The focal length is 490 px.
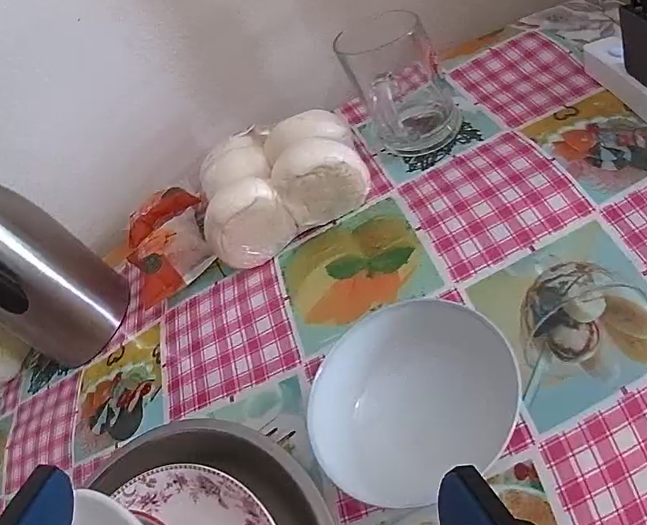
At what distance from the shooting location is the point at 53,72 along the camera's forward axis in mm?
461

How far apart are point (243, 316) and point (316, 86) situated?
324mm

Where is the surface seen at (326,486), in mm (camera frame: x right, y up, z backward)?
(5, -139, -279)

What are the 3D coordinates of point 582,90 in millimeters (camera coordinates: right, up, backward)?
(253, 173, -400)

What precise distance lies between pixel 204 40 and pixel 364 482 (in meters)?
0.481

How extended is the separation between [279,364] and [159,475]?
12.5cm

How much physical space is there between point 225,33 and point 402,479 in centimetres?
48.6

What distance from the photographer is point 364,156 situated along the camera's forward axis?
0.477 metres

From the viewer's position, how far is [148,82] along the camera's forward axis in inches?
20.10

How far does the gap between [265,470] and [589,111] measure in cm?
40.0

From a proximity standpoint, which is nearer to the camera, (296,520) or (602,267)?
(296,520)

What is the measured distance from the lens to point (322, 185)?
39.5 cm

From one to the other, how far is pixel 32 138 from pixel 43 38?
0.131 meters

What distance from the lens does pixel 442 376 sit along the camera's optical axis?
256 mm

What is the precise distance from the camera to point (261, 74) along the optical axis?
1.794ft

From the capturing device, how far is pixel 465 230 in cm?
35.3

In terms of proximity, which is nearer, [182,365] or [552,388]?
[552,388]

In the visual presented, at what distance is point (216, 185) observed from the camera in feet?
1.388

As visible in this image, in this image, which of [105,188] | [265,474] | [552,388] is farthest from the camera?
[105,188]

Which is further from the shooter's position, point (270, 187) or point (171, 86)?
point (171, 86)

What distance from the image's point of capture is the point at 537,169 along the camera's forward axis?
1.180ft

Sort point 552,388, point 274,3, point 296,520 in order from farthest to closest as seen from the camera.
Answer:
point 274,3 → point 552,388 → point 296,520

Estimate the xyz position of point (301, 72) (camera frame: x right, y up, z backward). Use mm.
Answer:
(-21, 233, -558)
